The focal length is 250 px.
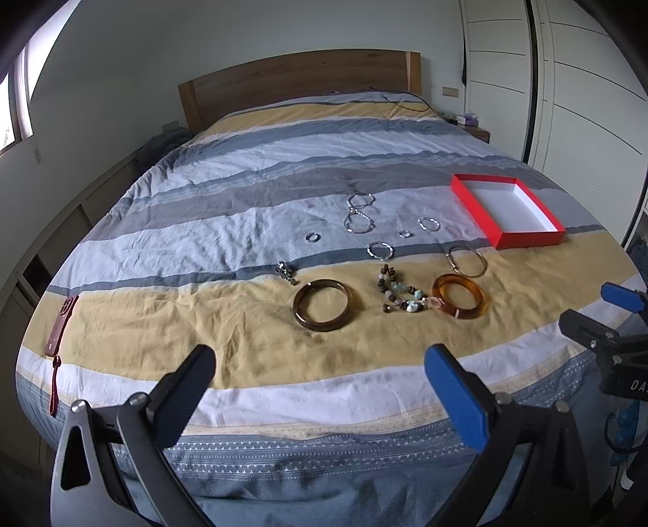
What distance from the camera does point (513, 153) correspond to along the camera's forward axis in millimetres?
1234

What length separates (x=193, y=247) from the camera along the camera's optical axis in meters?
0.432

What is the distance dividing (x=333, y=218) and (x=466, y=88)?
2205mm

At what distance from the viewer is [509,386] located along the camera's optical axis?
19.4cm

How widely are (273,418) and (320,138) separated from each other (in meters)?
0.946

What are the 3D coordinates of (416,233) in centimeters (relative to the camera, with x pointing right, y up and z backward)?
(16.3, 6.8, -39.9)

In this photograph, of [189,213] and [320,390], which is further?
[189,213]

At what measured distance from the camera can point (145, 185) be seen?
0.777 meters

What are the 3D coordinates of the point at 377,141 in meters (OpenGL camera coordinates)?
(0.207, 0.480, -0.801)

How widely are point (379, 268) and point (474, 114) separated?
2.133 m

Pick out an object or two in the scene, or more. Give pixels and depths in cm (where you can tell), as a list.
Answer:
- beaded bracelet (400,292)
- dark brown bangle (321,304)
- amber bangle (461,295)
- thin metal bangle (466,260)
- red phone (60,324)
- wooden headboard (299,81): 141.1 cm

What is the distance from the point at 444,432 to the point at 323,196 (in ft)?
1.528

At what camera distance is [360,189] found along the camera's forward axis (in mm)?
519

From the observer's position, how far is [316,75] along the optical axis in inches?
54.58

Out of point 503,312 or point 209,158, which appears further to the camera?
point 209,158

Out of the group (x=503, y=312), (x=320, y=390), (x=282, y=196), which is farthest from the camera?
(x=282, y=196)

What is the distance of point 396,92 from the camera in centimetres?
135.0

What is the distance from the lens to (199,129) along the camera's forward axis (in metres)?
1.556
